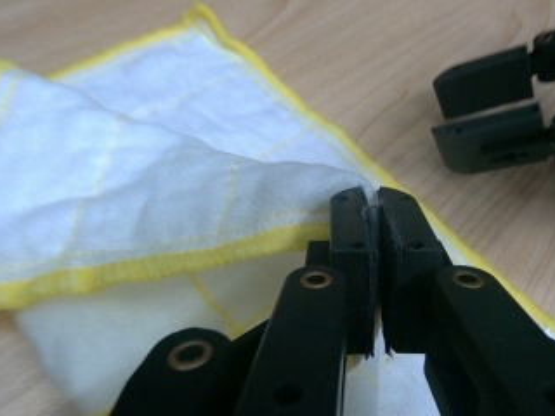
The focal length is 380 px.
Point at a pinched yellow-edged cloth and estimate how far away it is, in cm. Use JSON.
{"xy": [160, 169], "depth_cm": 12.9}
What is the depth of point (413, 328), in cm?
7.9
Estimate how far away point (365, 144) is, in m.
0.177
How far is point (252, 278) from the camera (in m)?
0.124
